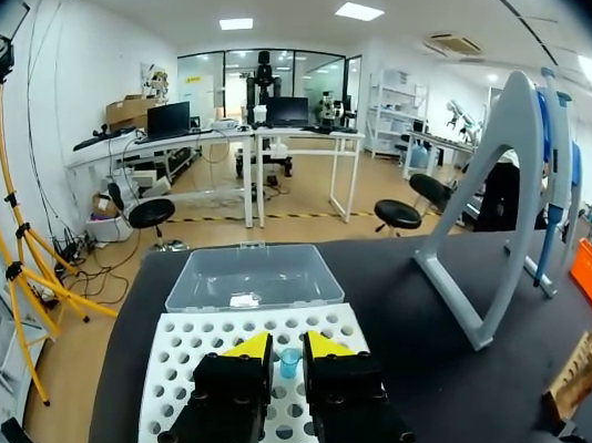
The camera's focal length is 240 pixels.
Q1. Quick one: depth of the surface at (153, 210)?
A. 58.2 cm
B. 566.3 cm
C. 265.3 cm
D. 124.2 cm
A1. D

Q2. If I drew a straight line from the surface at (87, 255) to the surface at (416, 423), how long would it be?
A. 222.7 cm
B. 605.0 cm
C. 135.1 cm
D. 367.1 cm
A2. A

Q3. When you look at this photo, can you tell me which of the two, the surface at (416, 423) or the surface at (87, 255), is positioned farther away from the camera that took it?
A. the surface at (416, 423)
B. the surface at (87, 255)
A3. B

Q4. Depth order question: does the surface at (384, 363) come after the surface at (202, 373) going away from the camera?
A. No
B. Yes
A4. B

Q5. Is the surface at (125, 176) farther from the camera than the surface at (463, 281)?
A. Yes
B. No
A5. A

Q6. What distance is there between the surface at (384, 363) and the surface at (202, 373)?
A. 9.6 cm
B. 16.9 cm
A6. B

Q7. distance from the surface at (125, 176) to the surface at (153, 210)?
A. 39.3 cm
B. 68.7 cm
C. 209.2 cm
D. 119.9 cm
A7. D

